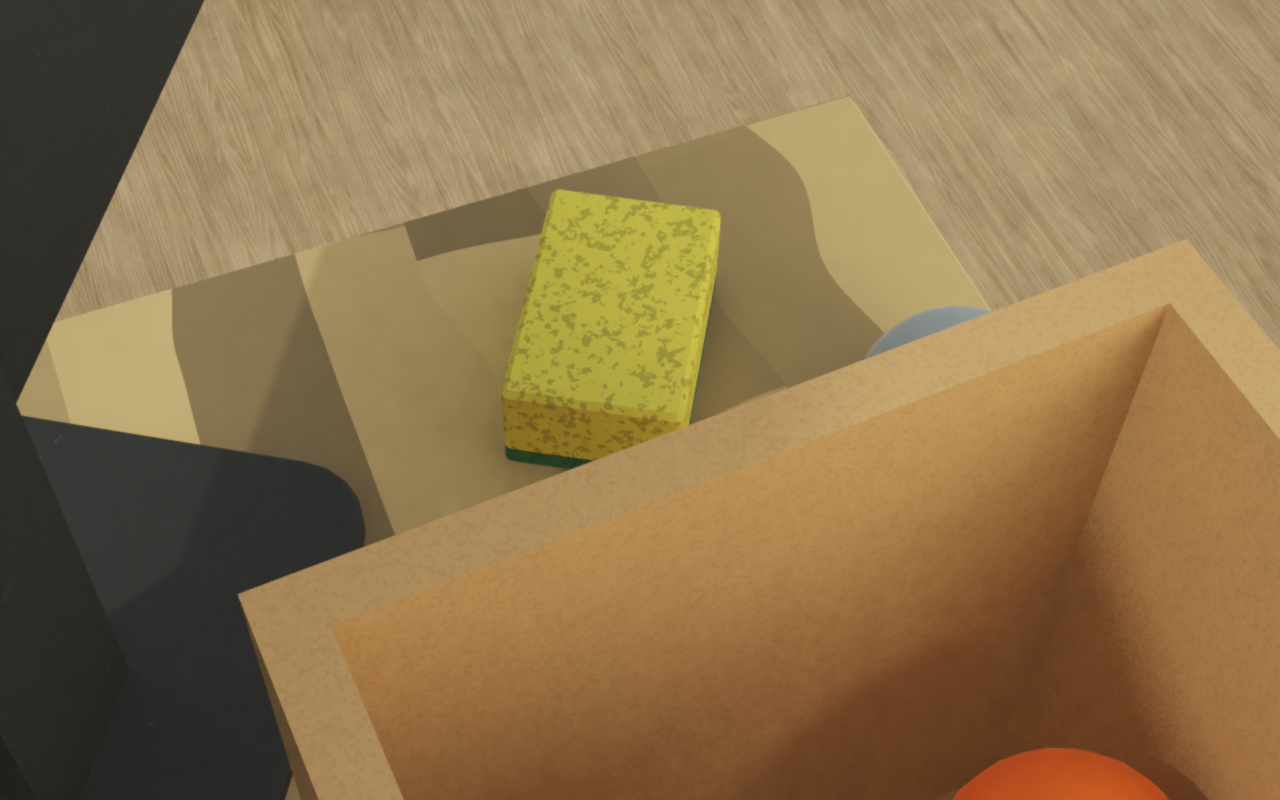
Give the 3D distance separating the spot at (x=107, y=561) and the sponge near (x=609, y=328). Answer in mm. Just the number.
171
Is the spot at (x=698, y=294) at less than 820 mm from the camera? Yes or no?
Yes.
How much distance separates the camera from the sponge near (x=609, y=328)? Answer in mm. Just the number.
601
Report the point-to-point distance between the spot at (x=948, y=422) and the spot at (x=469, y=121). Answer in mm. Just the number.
1511
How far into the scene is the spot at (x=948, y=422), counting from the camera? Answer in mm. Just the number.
372
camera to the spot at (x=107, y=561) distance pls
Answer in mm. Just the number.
579
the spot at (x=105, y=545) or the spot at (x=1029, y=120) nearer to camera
spot at (x=105, y=545)
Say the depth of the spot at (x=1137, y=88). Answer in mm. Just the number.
1882
